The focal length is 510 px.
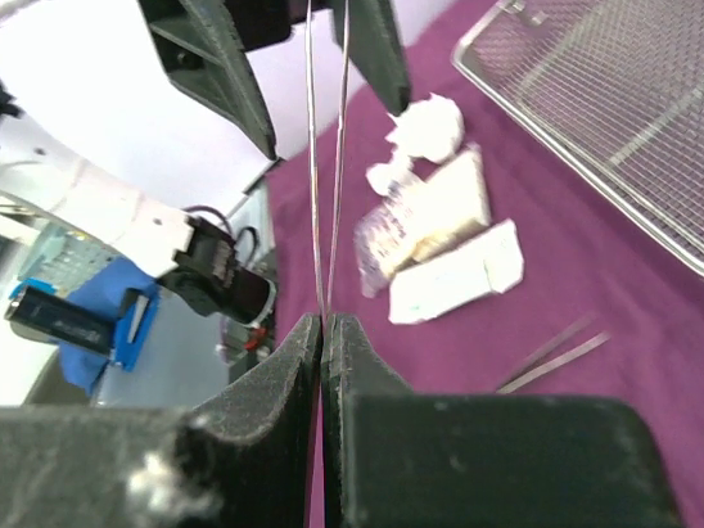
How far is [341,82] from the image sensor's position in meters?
0.762

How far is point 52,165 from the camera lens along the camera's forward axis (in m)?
0.453

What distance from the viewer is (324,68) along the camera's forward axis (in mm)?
746

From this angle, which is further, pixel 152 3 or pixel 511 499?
pixel 152 3

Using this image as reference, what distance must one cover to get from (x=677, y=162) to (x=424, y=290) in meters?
0.207

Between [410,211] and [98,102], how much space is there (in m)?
0.542

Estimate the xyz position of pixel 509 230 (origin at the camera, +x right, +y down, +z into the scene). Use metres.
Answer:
(0.126, -0.027, 0.405)

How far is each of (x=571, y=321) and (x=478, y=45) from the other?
274mm

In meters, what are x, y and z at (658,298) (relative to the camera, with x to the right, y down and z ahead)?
(0.183, 0.021, 0.299)

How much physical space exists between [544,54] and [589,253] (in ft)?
0.789

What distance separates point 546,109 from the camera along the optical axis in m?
0.449

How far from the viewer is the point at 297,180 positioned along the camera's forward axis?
2.498 feet

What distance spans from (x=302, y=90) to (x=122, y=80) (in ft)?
0.844

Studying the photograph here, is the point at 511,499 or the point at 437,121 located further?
the point at 437,121

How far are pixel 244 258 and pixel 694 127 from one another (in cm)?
57.5

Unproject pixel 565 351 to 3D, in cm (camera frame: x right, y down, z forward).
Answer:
(13.9, 5.7, 32.7)

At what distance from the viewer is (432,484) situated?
30 millimetres

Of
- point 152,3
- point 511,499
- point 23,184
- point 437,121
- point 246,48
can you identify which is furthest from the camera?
point 437,121

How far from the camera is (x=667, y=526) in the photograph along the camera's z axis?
0.029 metres

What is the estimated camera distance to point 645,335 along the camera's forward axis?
0.294 m

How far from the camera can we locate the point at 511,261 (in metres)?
0.390

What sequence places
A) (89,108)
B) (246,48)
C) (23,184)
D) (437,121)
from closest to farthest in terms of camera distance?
(246,48) → (23,184) → (437,121) → (89,108)

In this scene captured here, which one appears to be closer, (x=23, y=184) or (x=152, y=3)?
(x=152, y=3)
